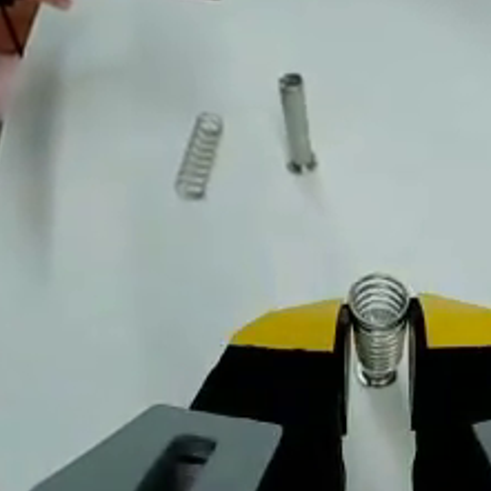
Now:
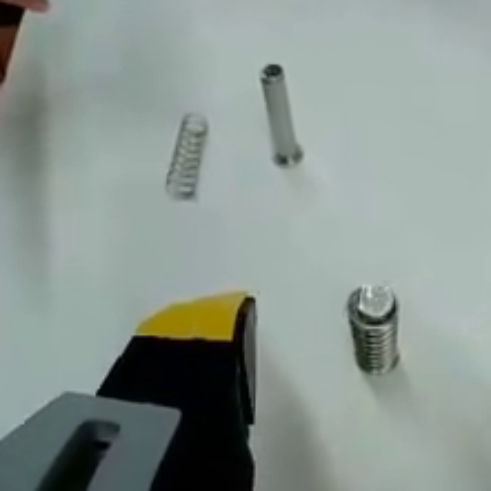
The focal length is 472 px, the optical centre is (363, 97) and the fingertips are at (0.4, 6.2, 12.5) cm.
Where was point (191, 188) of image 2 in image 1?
[201, 188]
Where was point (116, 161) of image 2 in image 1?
[126, 152]
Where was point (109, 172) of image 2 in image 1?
[119, 163]
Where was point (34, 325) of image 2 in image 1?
[36, 309]
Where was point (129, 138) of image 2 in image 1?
[141, 131]
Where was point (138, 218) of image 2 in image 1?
[146, 215]
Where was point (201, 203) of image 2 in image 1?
[210, 204]
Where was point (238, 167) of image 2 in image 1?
[251, 171]
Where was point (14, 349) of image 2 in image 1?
[15, 331]
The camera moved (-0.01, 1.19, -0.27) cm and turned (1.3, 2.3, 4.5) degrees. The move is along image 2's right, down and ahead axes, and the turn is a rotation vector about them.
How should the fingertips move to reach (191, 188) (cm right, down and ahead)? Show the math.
Match in image 1: (201, 188)
Lens distortion: significant, but it mostly cancels in the depth
Without the rotation = (201, 188) rotated by (-1.3, -2.3, -4.5) degrees = (187, 214)
Parallax in y = 214 − 188 = 26 px
Pixels from centre = 214 − 97 = 117 px
Depth = (focal length × move down − pixels from centre × move ahead) / parallax = (472 × 1.19 − 117 × (-0.27)) / 26 = (561.68 − (-31.59)) / 26 = 593.27 / 26 = 22.8 cm
Right of the camera ≈ -8.8 cm
Down from the camera ≈ 4.7 cm
From the fingertips = (right, down, depth) − fingertips = (-8.8, 4.7, 22.8) − (0.4, 6.2, 12.5) = (-9.2, -1.5, 10.3) cm
Between the fingers? no
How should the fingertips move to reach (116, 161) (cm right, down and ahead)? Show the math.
Match in image 1: (126, 152)
Lens distortion: significant, but it mostly cancels in the depth
Without the rotation = (126, 152) rotated by (-1.3, -2.3, -4.5) degrees = (107, 184)
Parallax in y = 184 − 161 = 23 px
Pixels from centre = 184 − 97 = 87 px
Depth = (focal length × move down − pixels from centre × move ahead) / parallax = (472 × 1.19 − 87 × (-0.27)) / 23 = (561.68 − (-23.49)) / 23 = 585.17 / 23 = 25.4 cm
Right of the camera ≈ -14.8 cm
Down from the camera ≈ 3.8 cm
From the fingertips = (right, down, depth) − fingertips = (-14.8, 3.8, 25.4) − (0.4, 6.2, 12.5) = (-15.2, -2.4, 12.9) cm
Between the fingers? no
